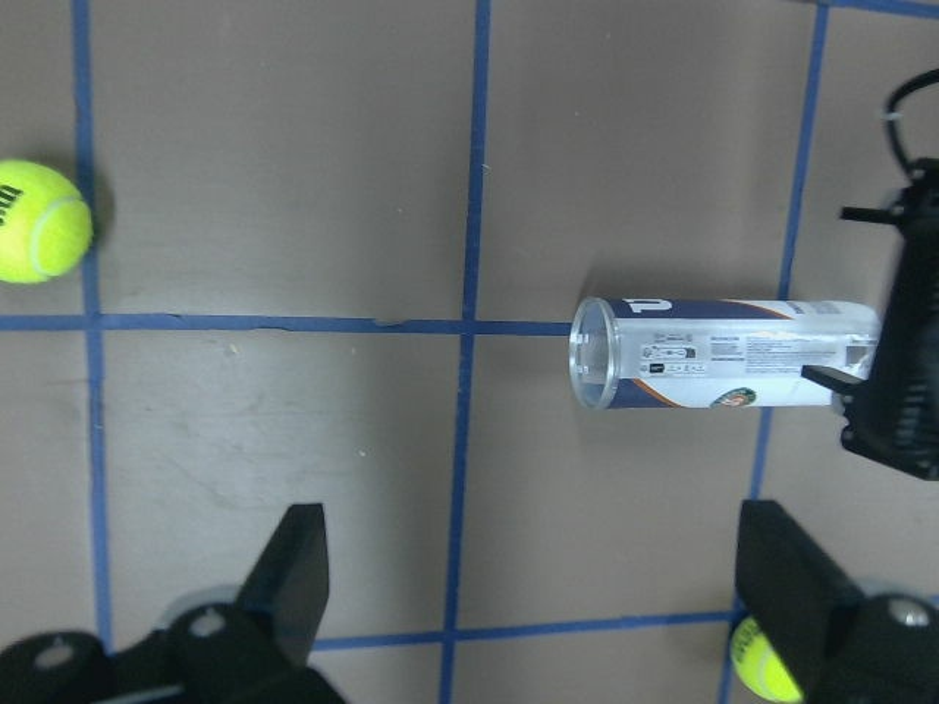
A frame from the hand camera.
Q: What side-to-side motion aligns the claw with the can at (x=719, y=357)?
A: Measured left/right from the fingertips, the can at (x=719, y=357) sits 0.133m to the right.
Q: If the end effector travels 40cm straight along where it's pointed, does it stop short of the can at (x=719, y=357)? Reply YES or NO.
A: NO
